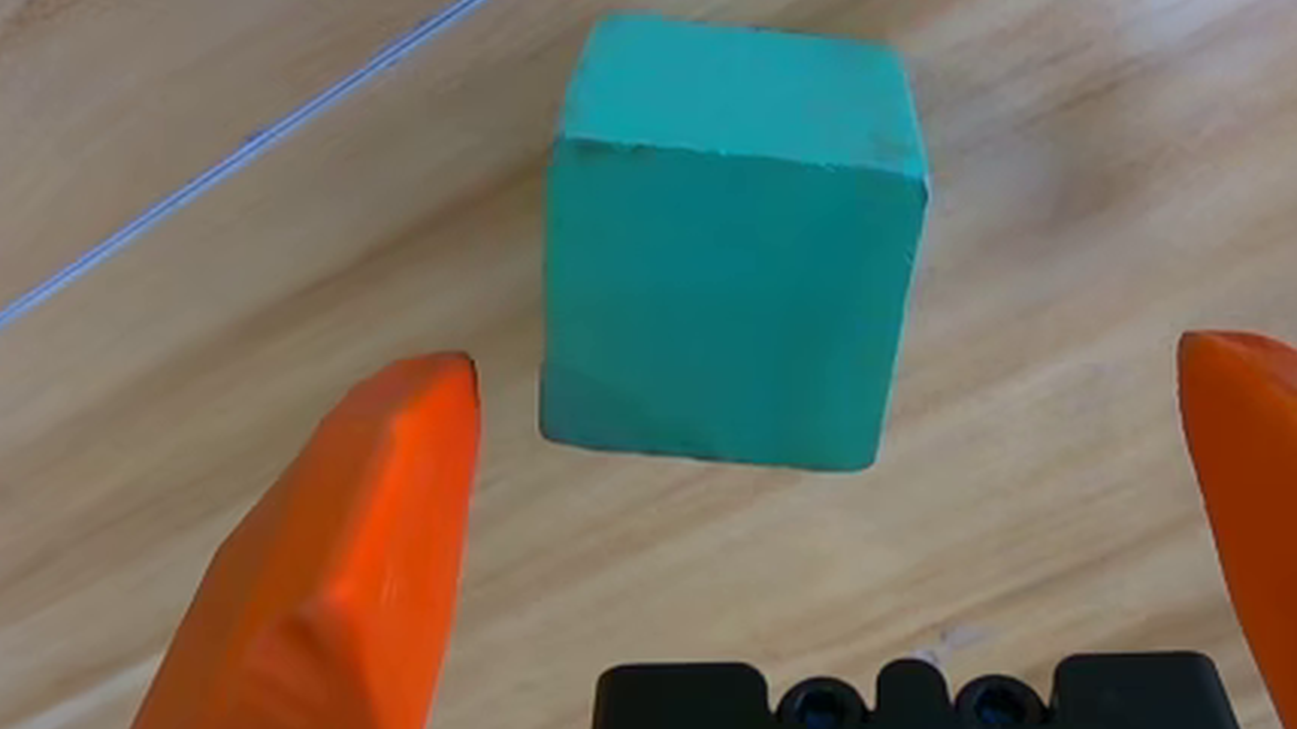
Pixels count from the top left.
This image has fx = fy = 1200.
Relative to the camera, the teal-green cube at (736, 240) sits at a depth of 13 centimetres.
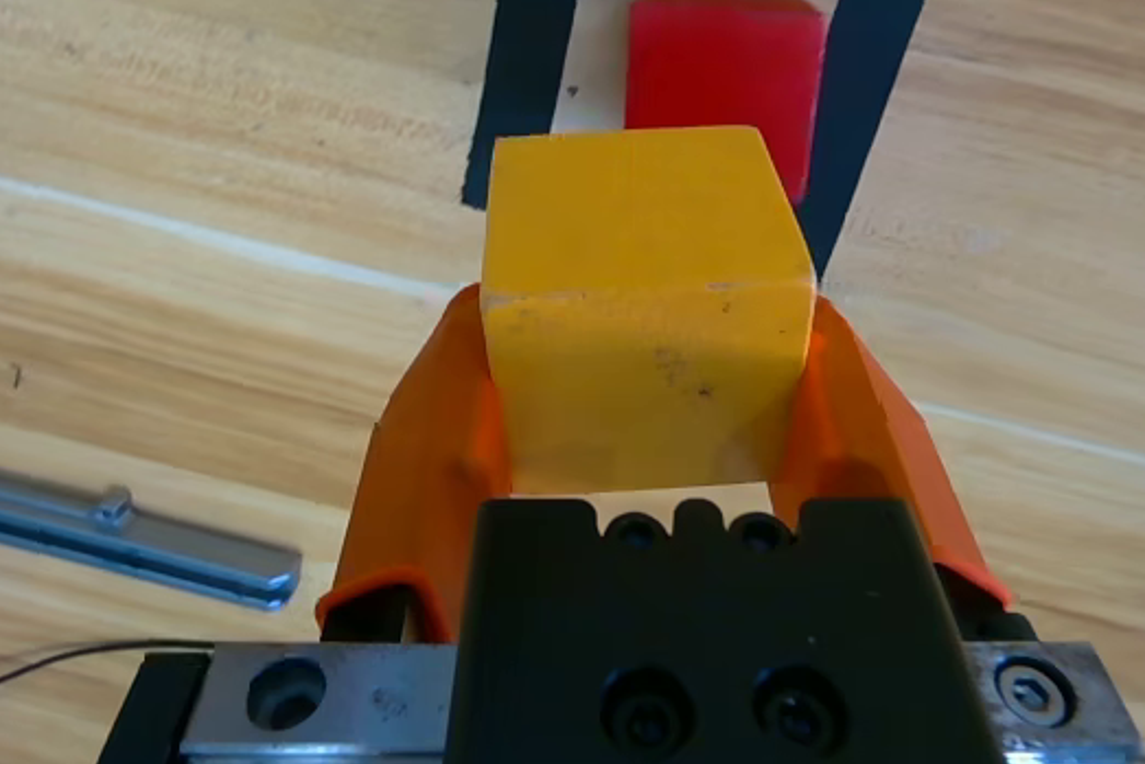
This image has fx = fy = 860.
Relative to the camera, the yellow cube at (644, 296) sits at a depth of 11 centimetres.
